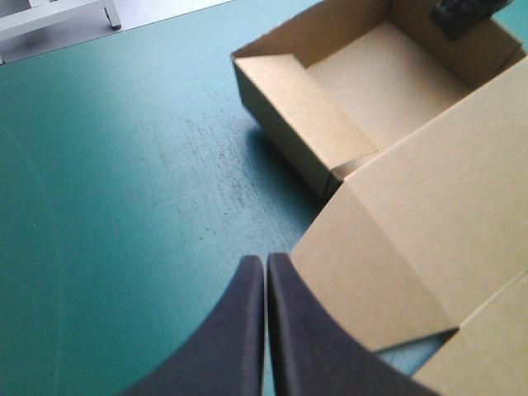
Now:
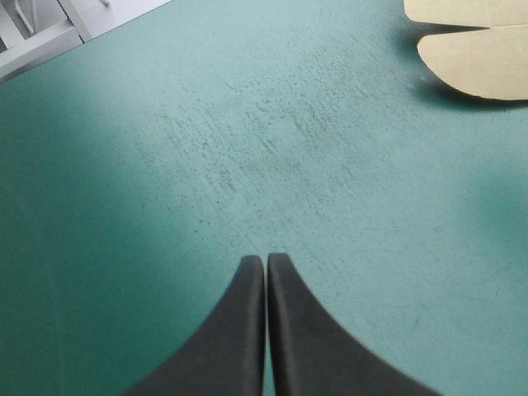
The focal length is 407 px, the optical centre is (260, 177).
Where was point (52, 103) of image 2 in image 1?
[81, 86]
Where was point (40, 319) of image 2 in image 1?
[43, 295]
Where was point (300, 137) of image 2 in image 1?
hidden
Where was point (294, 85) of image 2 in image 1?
hidden
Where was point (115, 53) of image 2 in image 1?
[148, 48]
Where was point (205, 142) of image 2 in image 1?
[222, 153]
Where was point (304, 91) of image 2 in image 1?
hidden
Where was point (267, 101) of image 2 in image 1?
hidden
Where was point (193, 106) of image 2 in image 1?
[216, 116]
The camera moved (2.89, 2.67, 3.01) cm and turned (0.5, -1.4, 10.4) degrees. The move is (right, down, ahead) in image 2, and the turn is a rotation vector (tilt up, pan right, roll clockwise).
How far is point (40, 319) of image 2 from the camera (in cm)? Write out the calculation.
Match in image 1: (43, 295)
Lens distortion: small
Corrected for the turn = (43, 295) rotated by (-0.5, 1.4, -10.4) degrees = (80, 333)
Shift in x = 80 - 40 = 40 px
Pixels from centre = 80 - 260 = -180 px
Depth = (focal length * move right - pixels from centre * move ahead) / shift = (407 * 2.89 - (-180) * 3.01) / 40 = (1176.23 - (-541.8)) / 40 = 1718.03 / 40 = 43.0 cm
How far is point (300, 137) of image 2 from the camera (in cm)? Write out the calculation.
Match in image 1: hidden, so can't triangulate
Estimated depth ~ 51.9 cm
